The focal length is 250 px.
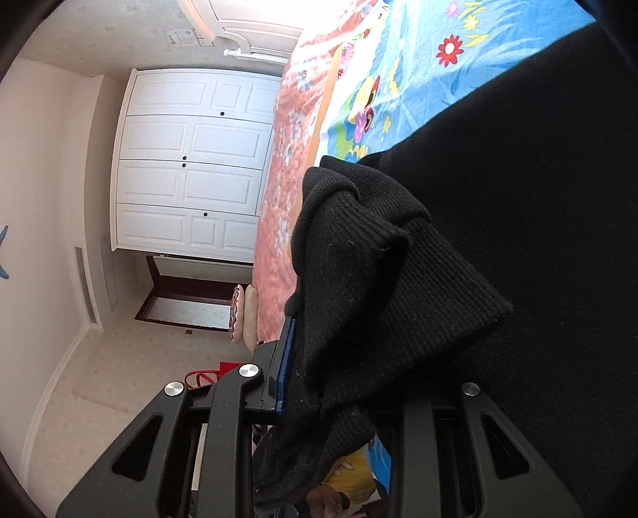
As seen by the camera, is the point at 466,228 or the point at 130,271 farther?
the point at 130,271

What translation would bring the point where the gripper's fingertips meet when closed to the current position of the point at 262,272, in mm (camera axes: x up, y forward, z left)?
(-6, 1143, 306)

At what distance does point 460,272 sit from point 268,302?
3.311 feet

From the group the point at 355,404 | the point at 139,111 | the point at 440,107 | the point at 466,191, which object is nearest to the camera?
the point at 355,404

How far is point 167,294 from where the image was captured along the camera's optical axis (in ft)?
10.812

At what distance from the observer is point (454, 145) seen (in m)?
0.106

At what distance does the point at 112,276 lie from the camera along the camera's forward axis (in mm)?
2342

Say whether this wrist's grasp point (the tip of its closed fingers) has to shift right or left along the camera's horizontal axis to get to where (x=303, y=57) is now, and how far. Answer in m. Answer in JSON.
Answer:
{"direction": "left", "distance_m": 0.067}

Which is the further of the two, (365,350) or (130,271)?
(130,271)

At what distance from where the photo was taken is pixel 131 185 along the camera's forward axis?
164.4 centimetres

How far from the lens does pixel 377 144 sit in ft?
0.831

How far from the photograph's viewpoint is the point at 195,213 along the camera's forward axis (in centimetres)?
193.2

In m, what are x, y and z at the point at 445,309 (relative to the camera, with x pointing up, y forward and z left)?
(-0.013, 0.066, -0.037)

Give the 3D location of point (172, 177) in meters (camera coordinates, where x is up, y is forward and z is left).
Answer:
(0.750, 1.738, 1.279)

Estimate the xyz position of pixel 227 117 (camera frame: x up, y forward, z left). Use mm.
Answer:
(1212, 1660, 770)

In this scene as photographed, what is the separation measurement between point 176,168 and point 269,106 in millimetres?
942

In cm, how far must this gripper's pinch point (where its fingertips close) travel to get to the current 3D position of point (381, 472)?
15.7

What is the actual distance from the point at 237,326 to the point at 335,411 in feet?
5.264

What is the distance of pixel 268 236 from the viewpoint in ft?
3.990

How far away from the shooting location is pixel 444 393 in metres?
0.071

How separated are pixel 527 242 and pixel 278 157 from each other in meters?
1.341

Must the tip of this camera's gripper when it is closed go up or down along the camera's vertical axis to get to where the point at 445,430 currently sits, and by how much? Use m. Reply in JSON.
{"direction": "down", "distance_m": 0.019}

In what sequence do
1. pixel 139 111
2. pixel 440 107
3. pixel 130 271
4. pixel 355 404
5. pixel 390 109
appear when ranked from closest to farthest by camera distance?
pixel 355 404 → pixel 440 107 → pixel 390 109 → pixel 139 111 → pixel 130 271

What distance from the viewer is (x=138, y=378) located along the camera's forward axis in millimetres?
1829

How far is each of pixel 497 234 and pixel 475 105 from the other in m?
0.066

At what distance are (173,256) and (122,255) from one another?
135.4 centimetres

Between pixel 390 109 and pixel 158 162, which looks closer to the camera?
pixel 390 109
